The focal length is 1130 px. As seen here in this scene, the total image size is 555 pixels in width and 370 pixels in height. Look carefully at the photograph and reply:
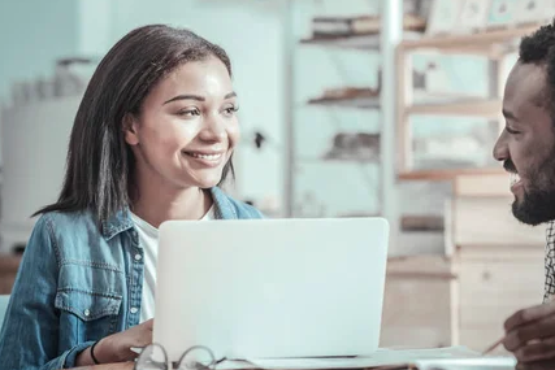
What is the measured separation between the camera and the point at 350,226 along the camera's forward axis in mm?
1500

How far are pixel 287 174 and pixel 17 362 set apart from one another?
3008mm

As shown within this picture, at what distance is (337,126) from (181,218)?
277 centimetres

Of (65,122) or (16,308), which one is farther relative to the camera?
(65,122)

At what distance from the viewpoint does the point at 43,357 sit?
1816 mm

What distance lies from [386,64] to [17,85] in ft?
4.73

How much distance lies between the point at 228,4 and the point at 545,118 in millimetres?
4848

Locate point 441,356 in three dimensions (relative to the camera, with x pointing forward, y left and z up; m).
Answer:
(1.57, -0.23, -0.24)

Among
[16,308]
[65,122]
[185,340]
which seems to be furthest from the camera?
[65,122]

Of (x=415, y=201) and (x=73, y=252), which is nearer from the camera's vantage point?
(x=73, y=252)

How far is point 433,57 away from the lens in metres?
4.24

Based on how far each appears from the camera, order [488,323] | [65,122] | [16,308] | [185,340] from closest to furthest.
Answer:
[185,340], [16,308], [488,323], [65,122]

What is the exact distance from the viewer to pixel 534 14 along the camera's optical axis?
3687 mm

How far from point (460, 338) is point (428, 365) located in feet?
7.07

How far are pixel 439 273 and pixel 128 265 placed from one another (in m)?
1.77

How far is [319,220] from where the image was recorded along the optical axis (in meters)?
1.49

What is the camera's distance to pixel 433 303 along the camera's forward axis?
11.6ft

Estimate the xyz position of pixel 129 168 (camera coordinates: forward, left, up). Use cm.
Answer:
(206, 27, 3)

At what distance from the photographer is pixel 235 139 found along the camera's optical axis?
6.63 feet

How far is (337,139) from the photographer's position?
456 cm

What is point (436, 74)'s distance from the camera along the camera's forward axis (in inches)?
166

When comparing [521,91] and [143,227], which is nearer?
[521,91]

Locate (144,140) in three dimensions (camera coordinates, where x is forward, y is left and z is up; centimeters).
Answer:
(198, 23, 8)
